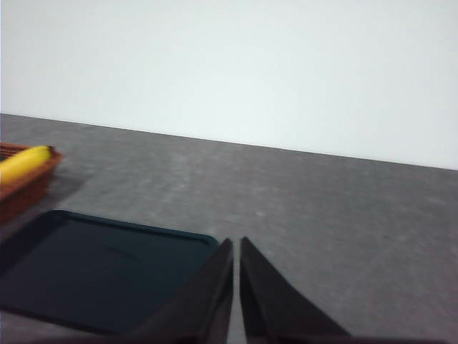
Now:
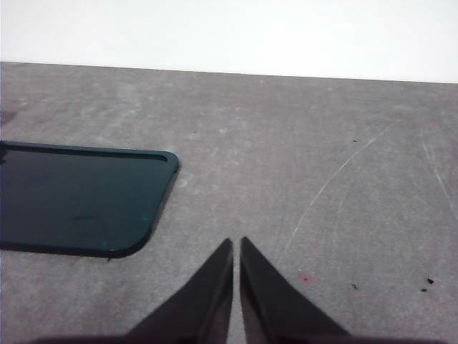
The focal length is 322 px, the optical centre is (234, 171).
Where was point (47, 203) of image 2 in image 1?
[108, 282]
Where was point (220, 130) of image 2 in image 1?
[258, 213]
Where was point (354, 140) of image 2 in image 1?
[385, 235]
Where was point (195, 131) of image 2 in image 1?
[235, 212]
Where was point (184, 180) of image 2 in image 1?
hidden
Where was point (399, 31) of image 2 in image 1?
[436, 124]
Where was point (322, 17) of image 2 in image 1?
[360, 107]
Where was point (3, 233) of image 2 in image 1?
[72, 310]
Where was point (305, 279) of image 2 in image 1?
out of view
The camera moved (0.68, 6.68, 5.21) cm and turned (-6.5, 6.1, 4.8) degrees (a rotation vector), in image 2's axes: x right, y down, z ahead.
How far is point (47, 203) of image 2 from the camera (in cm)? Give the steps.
Match in image 1: (108, 282)
Lens distortion: small
Corrected for the turn = (108, 282) rotated by (6.5, -6.1, -4.8) degrees = (80, 258)
Shift in y = 258 - 203 = 55 px
Pixels from centre = 258 - 171 = 87 px
Depth = (focal length · move down - pixels from centre · move ahead) / shift = (322 · 6.68 - 87 · 5.21) / 55 = (2150.96 - 453.27) / 55 = 1697.69 / 55 = 30.9 cm
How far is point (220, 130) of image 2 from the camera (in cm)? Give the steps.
Match in image 1: (258, 213)
Lens distortion: small
Corrected for the turn = (258, 213) rotated by (6.5, -6.1, -4.8) degrees = (225, 175)
Shift in y = 175 - 130 = 45 px
Pixels from centre = 175 - 171 = 4 px
Depth = (focal length · move down - pixels from centre · move ahead) / shift = (322 · 6.68 - 4 · 5.21) / 45 = (2150.96 - 20.84) / 45 = 2130.12 / 45 = 47.3 cm
